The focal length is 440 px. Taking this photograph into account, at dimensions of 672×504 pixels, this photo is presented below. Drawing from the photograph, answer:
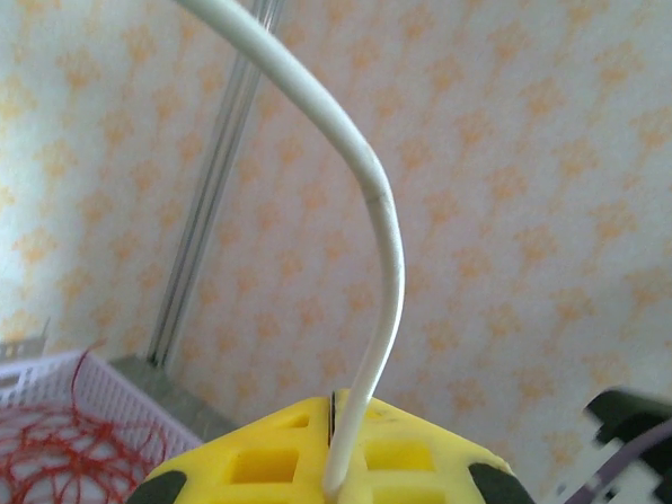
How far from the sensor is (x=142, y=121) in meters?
0.665

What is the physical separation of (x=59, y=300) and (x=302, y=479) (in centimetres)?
73.7

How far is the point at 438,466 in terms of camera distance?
0.063 metres

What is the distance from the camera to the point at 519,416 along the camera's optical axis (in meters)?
0.626

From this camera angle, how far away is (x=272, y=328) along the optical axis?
793mm

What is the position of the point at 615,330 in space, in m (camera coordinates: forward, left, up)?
(0.576, -0.364, -0.103)

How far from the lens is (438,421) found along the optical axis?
0.673 metres

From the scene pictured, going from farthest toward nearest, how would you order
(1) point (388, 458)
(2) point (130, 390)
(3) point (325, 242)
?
(3) point (325, 242), (2) point (130, 390), (1) point (388, 458)

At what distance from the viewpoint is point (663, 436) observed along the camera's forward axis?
9.32 inches

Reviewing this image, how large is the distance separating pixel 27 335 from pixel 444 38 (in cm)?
75.6

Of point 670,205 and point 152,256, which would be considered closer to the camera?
point 670,205

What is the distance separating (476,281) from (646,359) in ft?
0.754

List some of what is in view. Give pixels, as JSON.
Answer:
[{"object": "white cable", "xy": [390, 318]}]

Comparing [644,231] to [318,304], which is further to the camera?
[318,304]

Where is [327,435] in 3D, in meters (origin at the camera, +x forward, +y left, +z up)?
(0.073, 0.001, -0.030)

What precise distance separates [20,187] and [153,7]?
0.990 feet

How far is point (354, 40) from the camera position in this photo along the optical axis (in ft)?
2.346

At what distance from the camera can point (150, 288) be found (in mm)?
817
